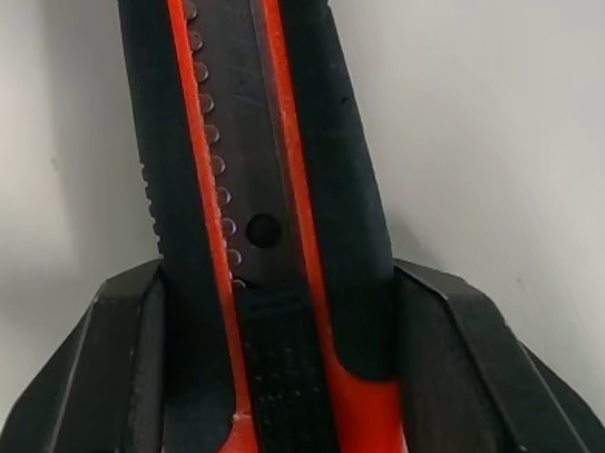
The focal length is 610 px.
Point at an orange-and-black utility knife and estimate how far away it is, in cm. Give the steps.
Pixel: (283, 444)
Opposite edges: (159, 245), (384, 221)
Apparent size = √((384 − 159)² + (245 − 221)²) = 226 px
True size ≈ 3.3 cm
Depth = focal length × true size ÷ apparent size = 610 × 3.3 ÷ 226 = 8.9 cm
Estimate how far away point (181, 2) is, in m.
0.089
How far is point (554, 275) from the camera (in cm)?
10.3
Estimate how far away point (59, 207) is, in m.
0.098
